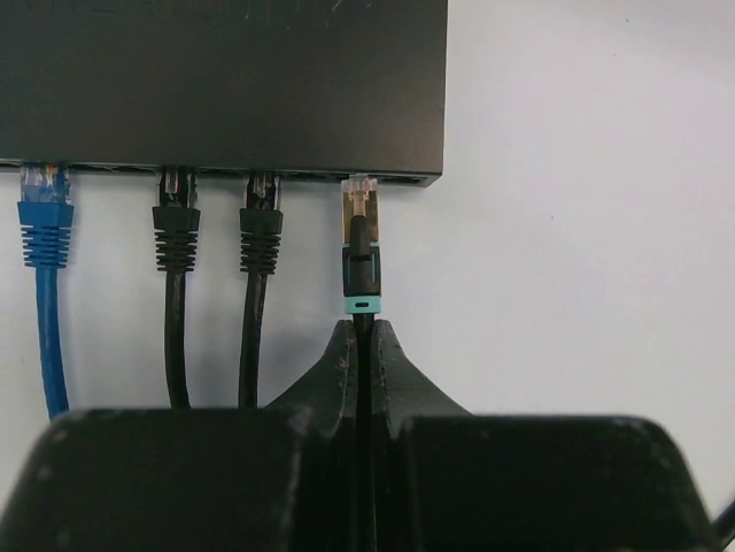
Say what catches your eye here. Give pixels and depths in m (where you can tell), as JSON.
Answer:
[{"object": "plug", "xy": [362, 220], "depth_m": 0.146}, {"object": "blue cable", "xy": [46, 230]}, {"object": "switch", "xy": [231, 81], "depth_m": 0.147}]

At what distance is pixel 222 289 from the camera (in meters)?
0.169

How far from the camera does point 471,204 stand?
17.5 centimetres

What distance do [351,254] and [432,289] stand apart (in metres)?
0.046

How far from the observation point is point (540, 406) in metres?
0.181

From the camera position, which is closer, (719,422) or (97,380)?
(97,380)

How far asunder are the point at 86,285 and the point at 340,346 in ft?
0.358

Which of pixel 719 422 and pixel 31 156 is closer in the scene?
pixel 31 156

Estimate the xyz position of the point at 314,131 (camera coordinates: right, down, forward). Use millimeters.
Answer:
(-19, -49, 150)

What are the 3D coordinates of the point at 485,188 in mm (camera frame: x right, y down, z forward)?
(45, -36, 176)

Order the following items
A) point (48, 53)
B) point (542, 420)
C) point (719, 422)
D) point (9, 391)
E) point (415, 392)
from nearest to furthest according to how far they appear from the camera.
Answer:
point (542, 420) → point (415, 392) → point (48, 53) → point (9, 391) → point (719, 422)

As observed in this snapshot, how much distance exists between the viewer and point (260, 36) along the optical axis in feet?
0.481

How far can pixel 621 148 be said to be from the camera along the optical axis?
0.589ft

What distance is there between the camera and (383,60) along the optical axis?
0.150 metres

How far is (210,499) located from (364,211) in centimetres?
12.4

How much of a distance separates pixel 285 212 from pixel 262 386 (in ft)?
0.220

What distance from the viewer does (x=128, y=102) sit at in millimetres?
144

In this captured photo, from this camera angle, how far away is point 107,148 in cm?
14.4
